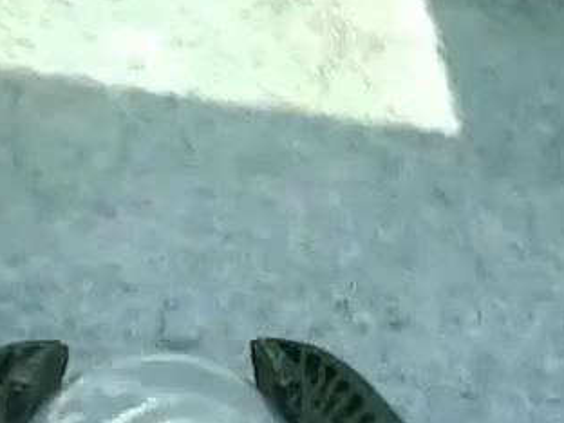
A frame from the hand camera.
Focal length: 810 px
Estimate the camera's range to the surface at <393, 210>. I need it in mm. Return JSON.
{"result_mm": 320}
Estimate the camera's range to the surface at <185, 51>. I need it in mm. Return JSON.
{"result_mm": 311}
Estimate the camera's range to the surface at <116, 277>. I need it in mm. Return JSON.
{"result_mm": 280}
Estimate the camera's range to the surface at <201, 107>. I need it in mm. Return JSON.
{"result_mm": 307}
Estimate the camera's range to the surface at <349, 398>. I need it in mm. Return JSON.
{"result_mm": 109}
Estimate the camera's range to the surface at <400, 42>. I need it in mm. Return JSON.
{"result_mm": 342}
